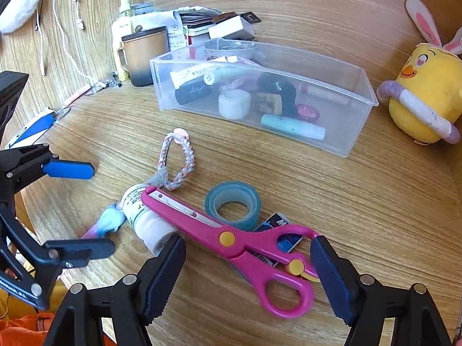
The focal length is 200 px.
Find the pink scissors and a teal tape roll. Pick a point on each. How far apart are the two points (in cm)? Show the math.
Pink scissors: at (228, 241), depth ~ 10.9 cm
Teal tape roll: at (235, 191), depth ~ 14.4 cm
Gap across the image ~ 2.7 cm
Depth gap = 14.4 - 10.9 = 3.5 cm
Total distance = sqrt(gap across the image**2 + depth gap**2) = sqrt(2.7**2 + 3.5**2) = 4.4 cm
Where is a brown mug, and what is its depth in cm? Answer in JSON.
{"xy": [142, 45], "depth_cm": 25.3}
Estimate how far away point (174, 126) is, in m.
0.225
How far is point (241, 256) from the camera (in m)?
0.108
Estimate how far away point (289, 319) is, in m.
0.101
